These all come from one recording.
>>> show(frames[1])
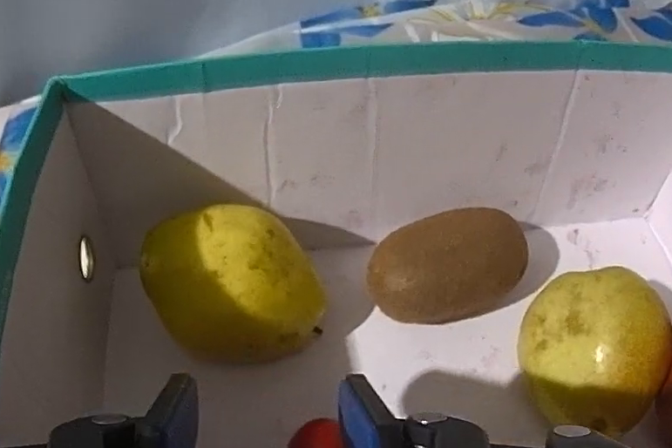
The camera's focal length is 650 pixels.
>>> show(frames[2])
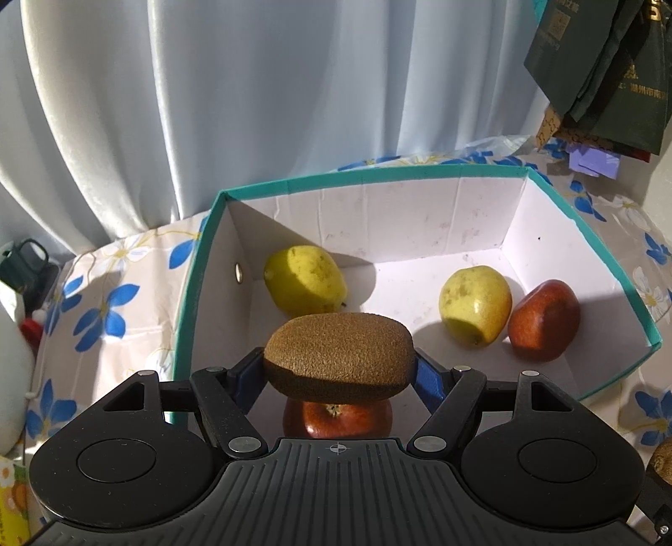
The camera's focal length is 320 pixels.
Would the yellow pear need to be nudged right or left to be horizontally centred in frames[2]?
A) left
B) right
A)

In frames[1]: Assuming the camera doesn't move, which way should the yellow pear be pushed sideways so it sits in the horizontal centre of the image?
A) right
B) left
A)

